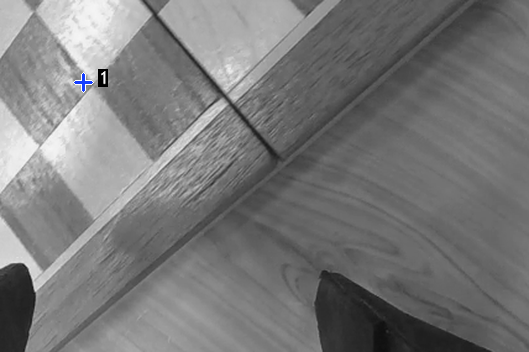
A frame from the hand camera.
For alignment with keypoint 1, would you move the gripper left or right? left
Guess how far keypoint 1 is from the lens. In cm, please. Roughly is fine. 16 centimetres
